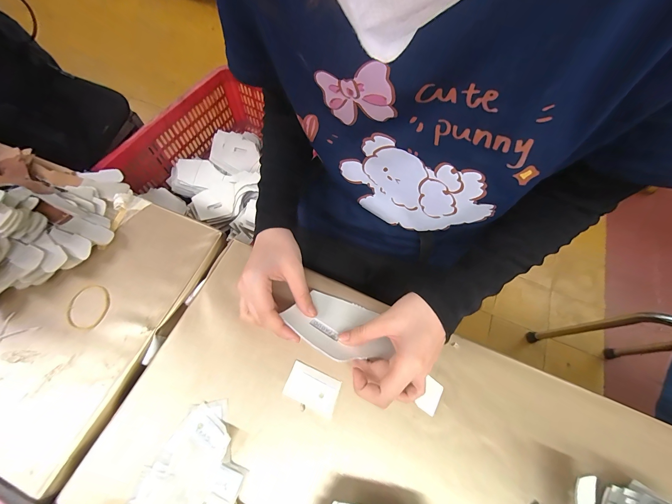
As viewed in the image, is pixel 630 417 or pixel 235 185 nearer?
pixel 630 417

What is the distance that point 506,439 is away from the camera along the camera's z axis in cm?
29.0

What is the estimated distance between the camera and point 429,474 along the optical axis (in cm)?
28.0

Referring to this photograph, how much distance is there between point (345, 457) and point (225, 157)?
760mm

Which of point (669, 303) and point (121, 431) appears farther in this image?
point (669, 303)

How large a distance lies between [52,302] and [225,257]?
19.6 centimetres

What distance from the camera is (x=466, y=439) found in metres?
0.29

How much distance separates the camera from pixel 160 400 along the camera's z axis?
303mm

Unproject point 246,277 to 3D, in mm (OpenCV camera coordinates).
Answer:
(-90, 26, 293)

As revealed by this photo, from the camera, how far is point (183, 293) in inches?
13.76

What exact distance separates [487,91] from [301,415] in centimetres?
33.5

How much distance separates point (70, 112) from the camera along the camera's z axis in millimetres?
688

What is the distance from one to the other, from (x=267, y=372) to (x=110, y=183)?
34.0 centimetres

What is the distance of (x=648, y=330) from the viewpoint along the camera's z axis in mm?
933

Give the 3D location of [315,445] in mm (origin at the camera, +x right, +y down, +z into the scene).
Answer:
(-21, 193, 291)

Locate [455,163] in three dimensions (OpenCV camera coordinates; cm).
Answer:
(10.8, -8.0, 26.4)

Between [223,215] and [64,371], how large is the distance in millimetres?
472

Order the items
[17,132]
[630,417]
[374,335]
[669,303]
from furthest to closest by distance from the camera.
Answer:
[669,303], [17,132], [630,417], [374,335]

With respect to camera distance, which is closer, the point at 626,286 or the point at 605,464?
the point at 605,464

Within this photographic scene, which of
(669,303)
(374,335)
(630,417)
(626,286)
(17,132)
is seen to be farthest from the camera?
(626,286)

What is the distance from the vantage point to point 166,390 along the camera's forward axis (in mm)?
307

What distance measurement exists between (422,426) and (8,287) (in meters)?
0.47

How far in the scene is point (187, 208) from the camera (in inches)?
28.60
